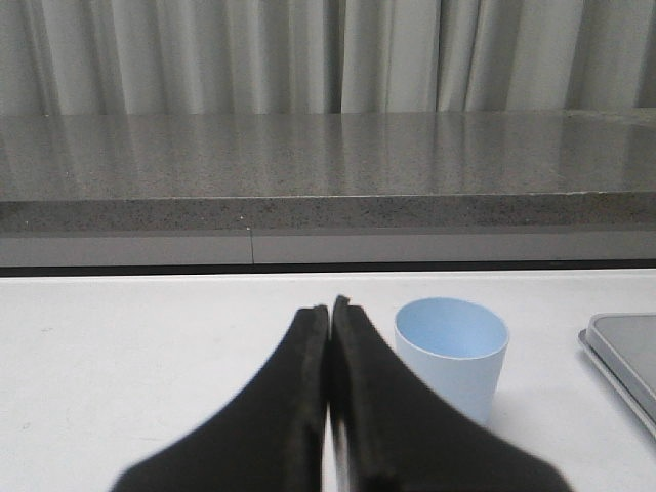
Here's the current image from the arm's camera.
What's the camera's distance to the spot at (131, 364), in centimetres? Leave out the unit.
43.6
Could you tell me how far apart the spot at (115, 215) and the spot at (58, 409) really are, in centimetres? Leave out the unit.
24.0
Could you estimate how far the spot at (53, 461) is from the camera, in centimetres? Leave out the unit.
33.8
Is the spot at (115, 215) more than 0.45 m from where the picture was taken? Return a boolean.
True
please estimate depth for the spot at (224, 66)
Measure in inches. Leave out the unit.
45.2
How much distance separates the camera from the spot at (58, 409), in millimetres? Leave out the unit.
386
